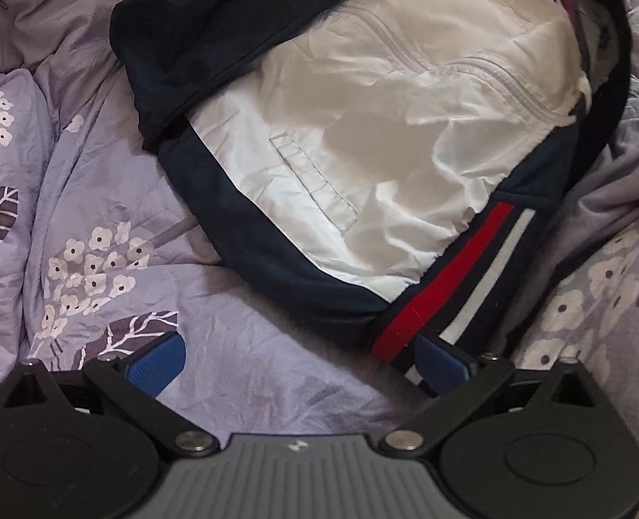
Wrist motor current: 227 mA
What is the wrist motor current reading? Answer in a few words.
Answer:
227 mA
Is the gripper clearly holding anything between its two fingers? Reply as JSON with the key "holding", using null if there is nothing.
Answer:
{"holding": null}
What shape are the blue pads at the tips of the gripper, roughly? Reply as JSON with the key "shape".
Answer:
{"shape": "rectangular"}
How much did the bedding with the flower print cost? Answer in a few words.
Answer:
Can't tell from the photo.
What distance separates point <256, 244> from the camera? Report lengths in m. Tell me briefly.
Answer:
Maybe 0.219 meters.
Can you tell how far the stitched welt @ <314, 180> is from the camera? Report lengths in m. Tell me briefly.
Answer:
Its depth is about 0.250 meters.
